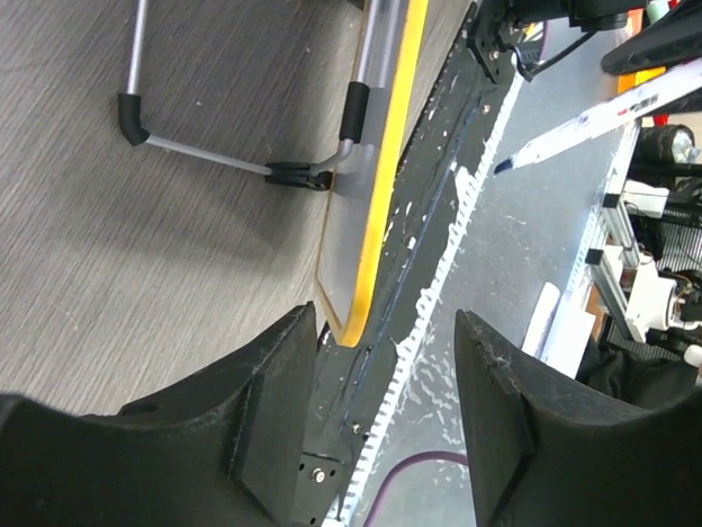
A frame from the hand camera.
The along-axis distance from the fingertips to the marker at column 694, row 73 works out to 7 centimetres.
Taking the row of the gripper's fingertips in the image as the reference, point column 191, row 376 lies below it.
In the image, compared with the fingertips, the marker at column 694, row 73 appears higher.
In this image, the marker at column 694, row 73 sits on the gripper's right.
